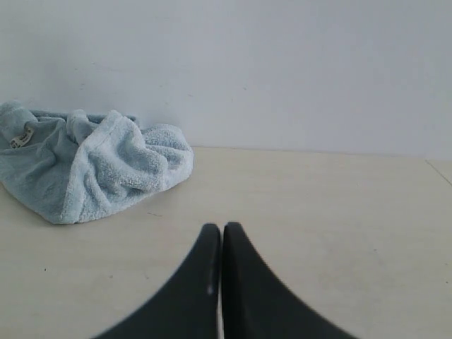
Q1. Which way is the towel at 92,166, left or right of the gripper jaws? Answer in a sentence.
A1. That's left.

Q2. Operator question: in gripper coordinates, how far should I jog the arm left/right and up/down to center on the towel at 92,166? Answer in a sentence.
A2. Move the gripper 0.171 m left and 0.103 m down.

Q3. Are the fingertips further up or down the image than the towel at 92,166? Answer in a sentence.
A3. In the image, the fingertips appear further down.

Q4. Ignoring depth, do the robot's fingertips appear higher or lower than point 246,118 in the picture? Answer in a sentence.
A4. The robot's fingertips are lower in the picture.

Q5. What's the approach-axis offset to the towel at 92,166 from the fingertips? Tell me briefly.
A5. Looks like 0.329 m.

